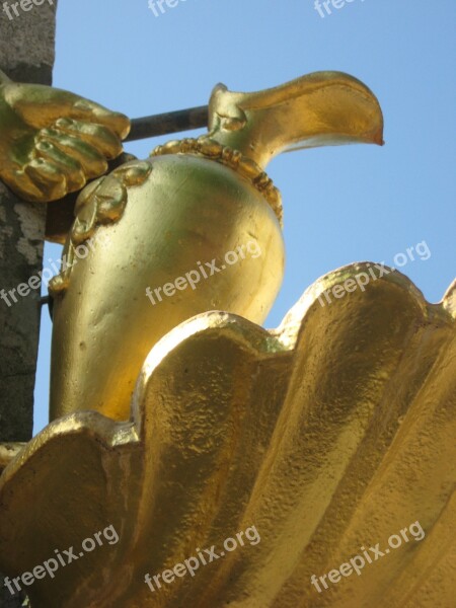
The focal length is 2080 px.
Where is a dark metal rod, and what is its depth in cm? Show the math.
Location: (168, 123)
Edge pixels: (130, 132), (208, 114)
Span in pixels = √((208 − 130)² + (132 − 114)²) = 80 px
Physical span ≈ 9.0 cm
Distance from the camera = focal length × physical span ÷ span in pixels = 2080 × 9.0 ÷ 80 = 234.0 cm
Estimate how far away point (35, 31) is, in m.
2.295
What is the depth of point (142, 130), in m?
2.343
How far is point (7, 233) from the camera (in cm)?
211.5
